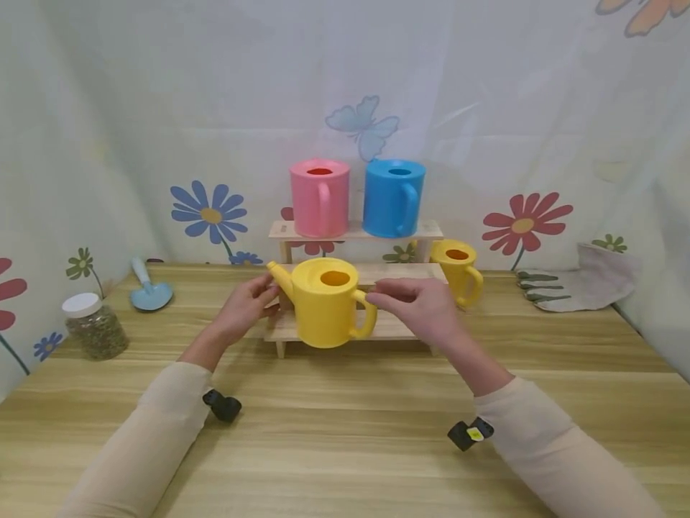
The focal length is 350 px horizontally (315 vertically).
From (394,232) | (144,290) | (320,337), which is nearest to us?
(320,337)

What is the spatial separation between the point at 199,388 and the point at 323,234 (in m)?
0.287

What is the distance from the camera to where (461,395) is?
0.486 m

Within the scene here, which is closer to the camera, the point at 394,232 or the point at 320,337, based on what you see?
the point at 320,337

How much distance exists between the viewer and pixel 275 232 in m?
0.598

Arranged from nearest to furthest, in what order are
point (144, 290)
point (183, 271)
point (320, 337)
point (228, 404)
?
point (228, 404) → point (320, 337) → point (144, 290) → point (183, 271)

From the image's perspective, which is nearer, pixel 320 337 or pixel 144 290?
pixel 320 337

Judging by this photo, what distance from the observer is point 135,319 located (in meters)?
0.657

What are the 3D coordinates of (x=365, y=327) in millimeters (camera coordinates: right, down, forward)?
(30, 106, 498)

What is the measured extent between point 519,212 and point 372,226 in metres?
0.322

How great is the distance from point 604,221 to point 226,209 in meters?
0.769

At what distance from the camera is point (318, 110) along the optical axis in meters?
0.594

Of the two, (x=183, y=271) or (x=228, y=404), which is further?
(x=183, y=271)

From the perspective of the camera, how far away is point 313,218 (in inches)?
21.28

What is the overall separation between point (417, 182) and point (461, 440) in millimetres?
392

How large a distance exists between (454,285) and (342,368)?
0.847 ft

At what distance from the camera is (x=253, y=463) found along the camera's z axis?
0.420m

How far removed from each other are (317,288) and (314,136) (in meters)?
0.323

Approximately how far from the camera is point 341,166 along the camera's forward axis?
54.7 cm

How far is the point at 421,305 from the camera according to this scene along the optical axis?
41.1 cm

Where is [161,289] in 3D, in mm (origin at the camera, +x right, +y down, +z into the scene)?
(-372, 69, 712)

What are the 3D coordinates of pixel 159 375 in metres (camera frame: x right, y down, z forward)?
(-0.223, 0.155, 0.421)

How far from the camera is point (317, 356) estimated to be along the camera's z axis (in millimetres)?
573
